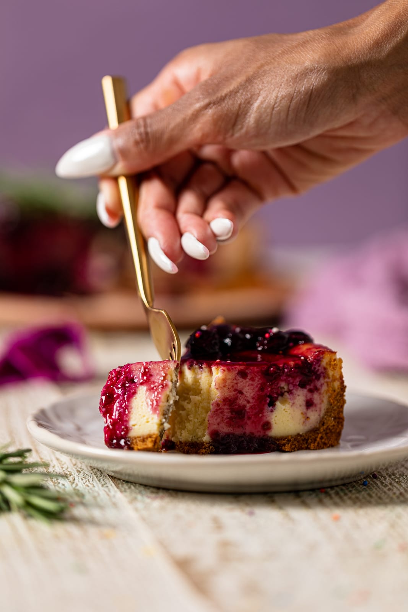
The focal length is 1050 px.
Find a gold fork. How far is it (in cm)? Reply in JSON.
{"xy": [134, 232], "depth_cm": 52.1}
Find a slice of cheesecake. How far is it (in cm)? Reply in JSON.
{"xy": [229, 396], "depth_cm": 43.5}
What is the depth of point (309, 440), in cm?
45.1
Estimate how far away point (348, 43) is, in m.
0.476
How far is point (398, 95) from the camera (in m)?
0.497
